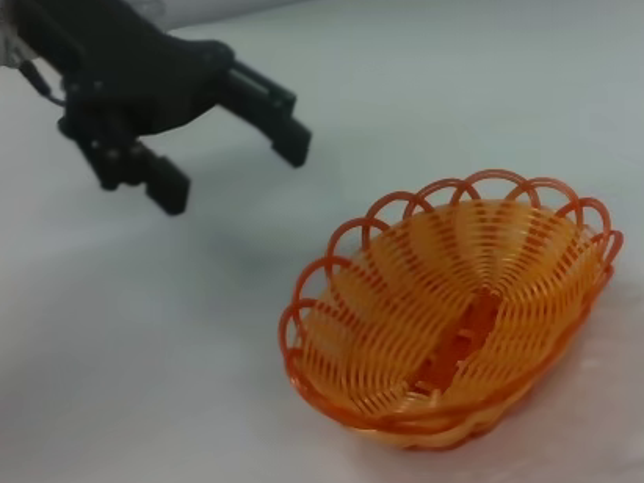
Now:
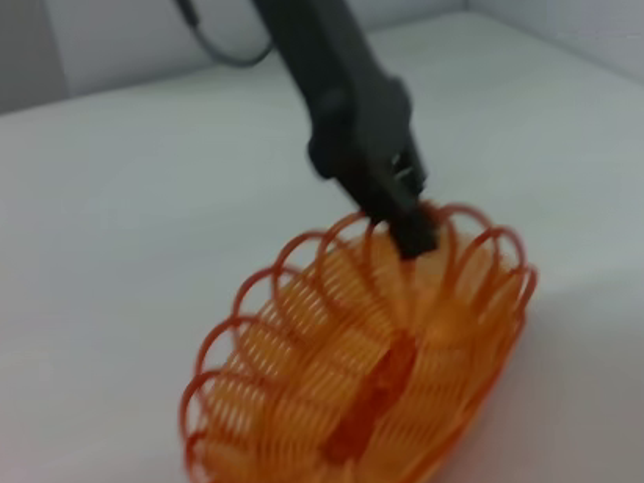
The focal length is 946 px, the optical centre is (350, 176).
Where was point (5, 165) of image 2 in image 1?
hidden
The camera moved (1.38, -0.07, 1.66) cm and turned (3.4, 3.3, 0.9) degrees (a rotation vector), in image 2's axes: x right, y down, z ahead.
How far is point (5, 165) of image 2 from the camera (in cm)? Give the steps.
Match in image 1: hidden, so can't triangulate
Estimated depth ≈ 72.2 cm
